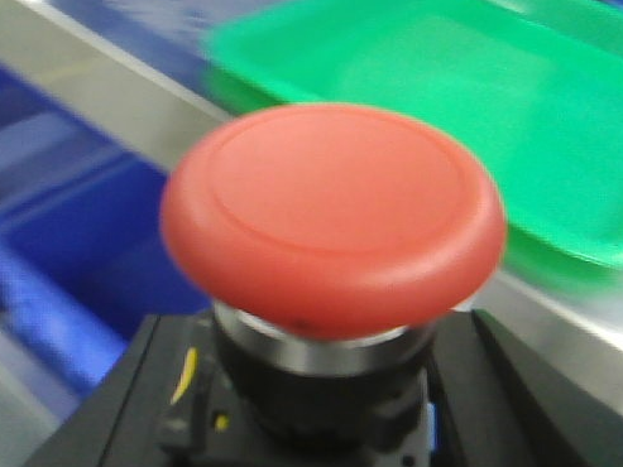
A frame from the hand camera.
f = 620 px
Which is at a greater distance from the camera, pixel (204, 241) or pixel (556, 41)?
pixel (556, 41)
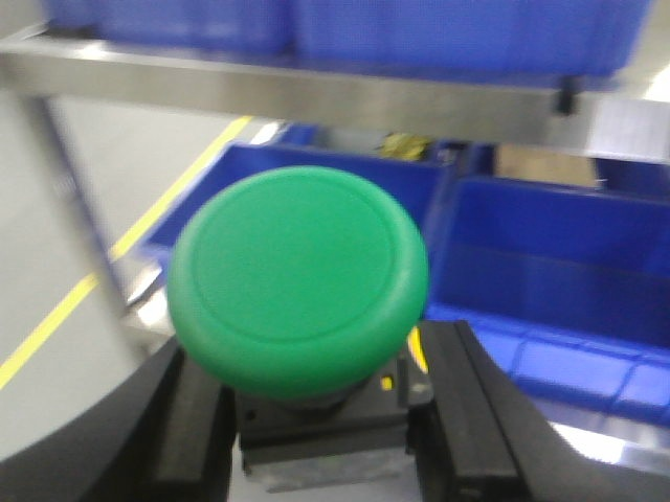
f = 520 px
Which is at a greater distance from the camera, pixel (451, 232) or pixel (285, 397)?
pixel (451, 232)
